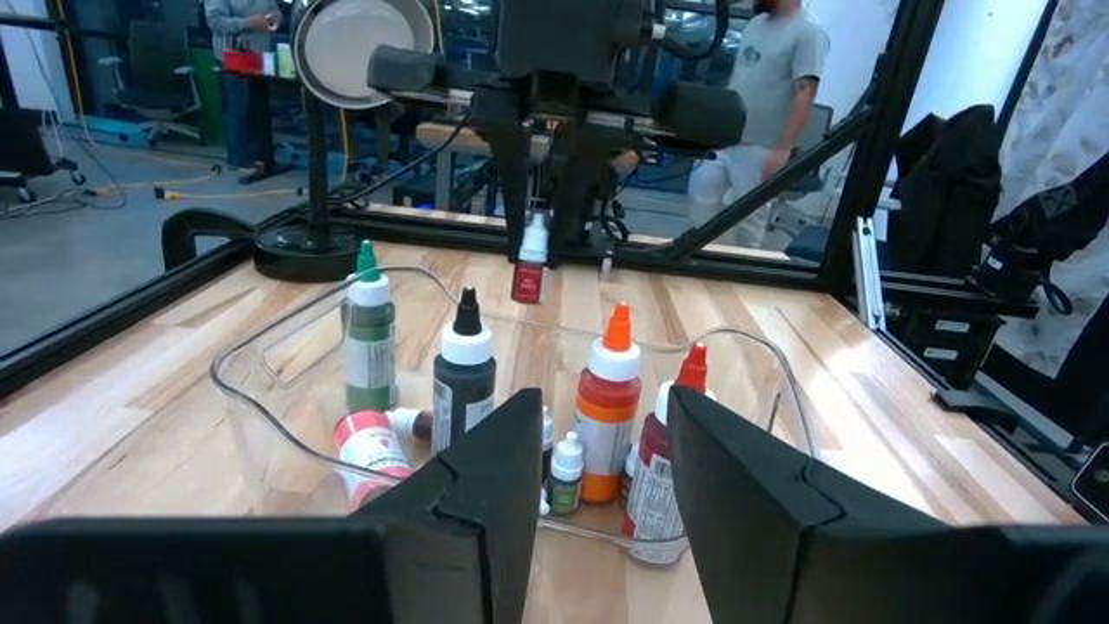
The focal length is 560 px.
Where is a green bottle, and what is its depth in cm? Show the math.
Location: (368, 305)
Edge pixels: (344, 326), (393, 324)
Size in pixels = √((393 − 344)² + (326 − 324)²) = 49 px
Physical size ≈ 3.1 cm
Depth = focal length × physical size / size in pixels = 560 × 3.1 / 49 = 35.4 cm
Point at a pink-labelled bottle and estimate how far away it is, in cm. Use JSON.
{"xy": [652, 519], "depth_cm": 29.5}
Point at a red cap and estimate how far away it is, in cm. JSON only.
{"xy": [695, 366], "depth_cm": 26.8}
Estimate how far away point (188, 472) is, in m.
0.323
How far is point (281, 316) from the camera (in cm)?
51.7
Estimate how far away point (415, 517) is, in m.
0.060
